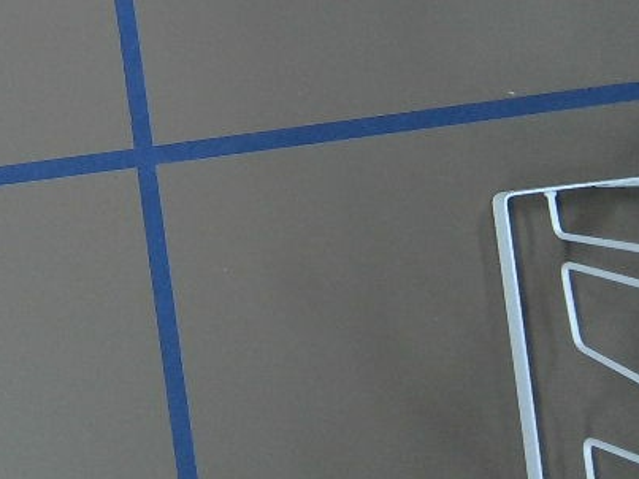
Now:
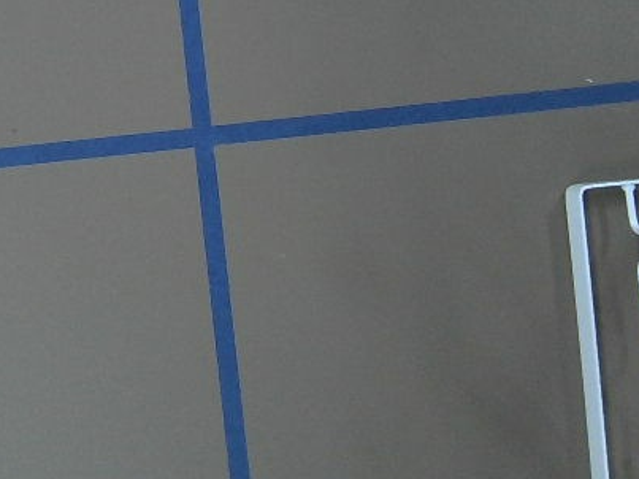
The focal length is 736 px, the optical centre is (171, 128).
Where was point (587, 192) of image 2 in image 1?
[511, 200]
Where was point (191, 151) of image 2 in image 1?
[133, 171]
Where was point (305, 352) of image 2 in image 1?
[249, 364]
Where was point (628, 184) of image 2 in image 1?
[550, 191]
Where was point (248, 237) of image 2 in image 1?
[191, 253]
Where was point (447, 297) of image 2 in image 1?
[384, 305]
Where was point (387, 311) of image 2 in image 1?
[327, 320]
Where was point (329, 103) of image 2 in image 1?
[265, 121]
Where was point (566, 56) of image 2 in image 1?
[489, 70]
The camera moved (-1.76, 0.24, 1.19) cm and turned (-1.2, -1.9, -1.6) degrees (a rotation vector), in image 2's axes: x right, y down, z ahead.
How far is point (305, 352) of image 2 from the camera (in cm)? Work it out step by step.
In image 1: (249, 364)
Lens distortion: small
With the camera's turn undone = (249, 364) rotated by (1.2, 1.9, 1.6) degrees = (267, 350)
Shift in x = 267 − 305 = -38 px
Pixels from centre = 267 − 171 = 96 px
Depth = (focal length × move right − pixels from centre × move ahead) / shift = (736 × (-1.76) − 96 × 1.19) / (-38) = (-1295.36 − 114.24) / (-38) = -1409.6 / (-38) = 37.1 cm
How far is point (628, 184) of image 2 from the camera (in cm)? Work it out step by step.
In image 1: (550, 191)
Lens distortion: small
With the camera's turn undone = (550, 191) rotated by (1.2, 1.9, 1.6) degrees = (579, 188)
Shift in x = 579 − 628 = -49 px
Pixels from centre = 579 − 171 = 408 px
Depth = (focal length × move right − pixels from centre × move ahead) / shift = (736 × (-1.76) − 408 × 1.19) / (-49) = (-1295.36 − 485.52) / (-49) = -1780.88 / (-49) = 36.3 cm
